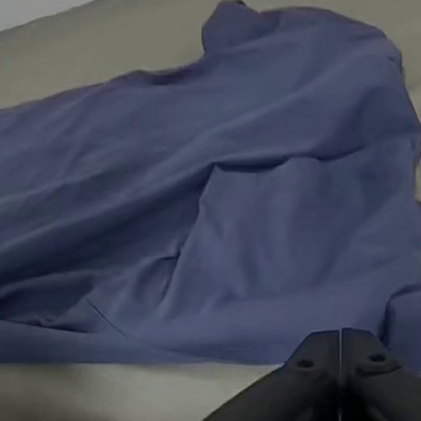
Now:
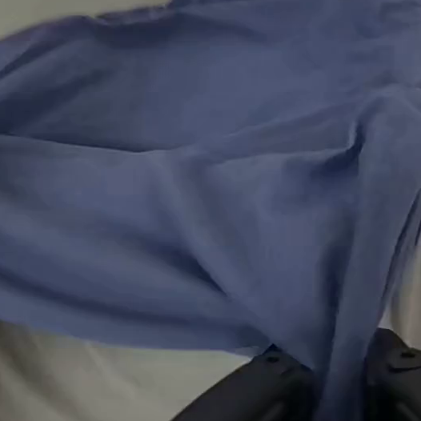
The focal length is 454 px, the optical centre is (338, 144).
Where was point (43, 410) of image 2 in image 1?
[102, 369]
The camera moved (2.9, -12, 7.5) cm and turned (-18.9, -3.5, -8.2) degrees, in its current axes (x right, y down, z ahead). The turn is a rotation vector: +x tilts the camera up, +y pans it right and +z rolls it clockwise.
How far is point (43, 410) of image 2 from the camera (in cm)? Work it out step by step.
In image 1: (102, 369)
Lens distortion: too large to triangulate
Depth by eye ≈ 19.7 cm
